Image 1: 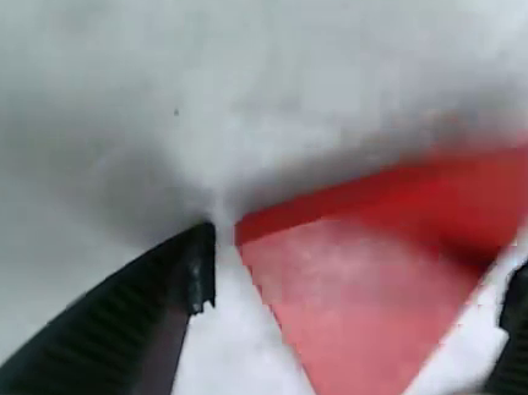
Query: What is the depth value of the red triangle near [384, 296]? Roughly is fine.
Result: The red triangle near [384, 296] sits about 0.14 metres away.
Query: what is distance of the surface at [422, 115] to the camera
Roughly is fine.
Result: I'd estimate 0.13 metres.
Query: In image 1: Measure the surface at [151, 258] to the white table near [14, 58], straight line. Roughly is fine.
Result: Best guess: 0.05 metres.
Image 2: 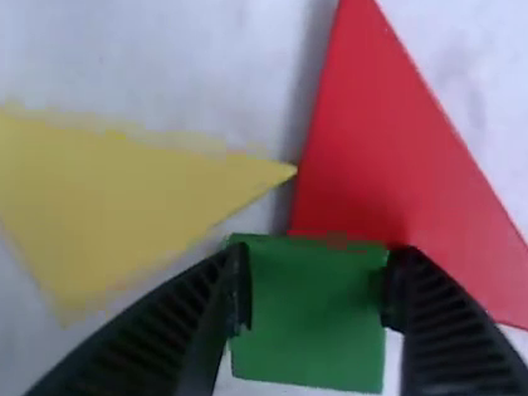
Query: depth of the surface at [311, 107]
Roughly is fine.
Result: 0.15 metres or so.
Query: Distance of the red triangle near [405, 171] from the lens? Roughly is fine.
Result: I'd estimate 0.15 metres.
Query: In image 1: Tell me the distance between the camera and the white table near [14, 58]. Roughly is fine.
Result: The depth is 0.11 metres.
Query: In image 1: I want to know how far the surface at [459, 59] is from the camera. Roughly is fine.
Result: Its depth is about 0.12 metres.
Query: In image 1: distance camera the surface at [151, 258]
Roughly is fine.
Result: About 0.12 metres.
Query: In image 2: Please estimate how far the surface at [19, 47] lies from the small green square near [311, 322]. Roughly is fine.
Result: Looks like 0.11 metres.
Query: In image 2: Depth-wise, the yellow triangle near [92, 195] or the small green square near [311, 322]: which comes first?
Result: The small green square is nearer the lens.
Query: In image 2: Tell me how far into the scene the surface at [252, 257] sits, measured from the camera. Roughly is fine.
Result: 0.14 metres or so.
